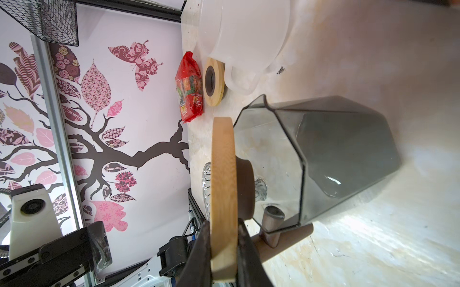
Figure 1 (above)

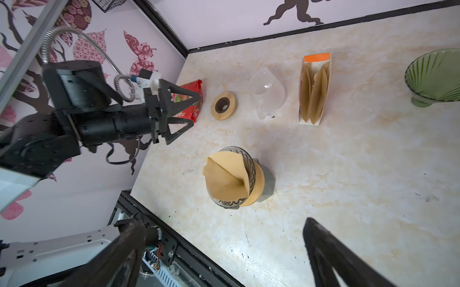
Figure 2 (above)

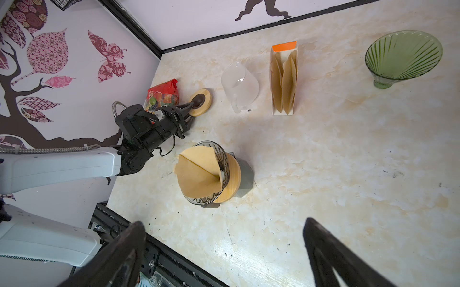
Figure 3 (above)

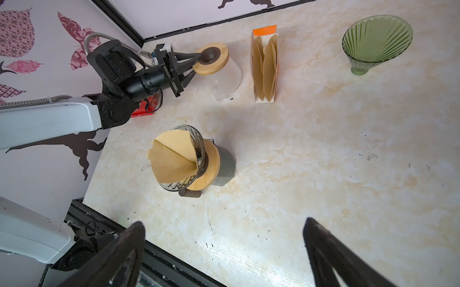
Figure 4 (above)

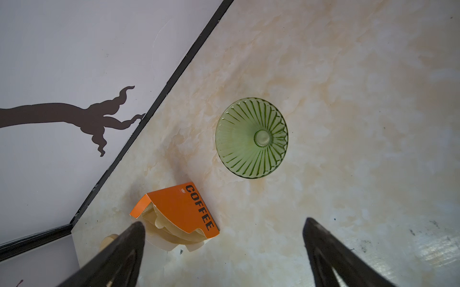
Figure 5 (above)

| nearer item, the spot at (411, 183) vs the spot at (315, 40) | the spot at (411, 183) |
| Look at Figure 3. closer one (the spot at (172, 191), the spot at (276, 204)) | the spot at (276, 204) |
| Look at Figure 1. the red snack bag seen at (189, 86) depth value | 47 cm |
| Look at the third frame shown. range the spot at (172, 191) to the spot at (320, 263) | 50 cm |
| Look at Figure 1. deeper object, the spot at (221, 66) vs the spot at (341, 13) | the spot at (221, 66) |
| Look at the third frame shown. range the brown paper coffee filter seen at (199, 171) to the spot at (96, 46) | 68 cm |
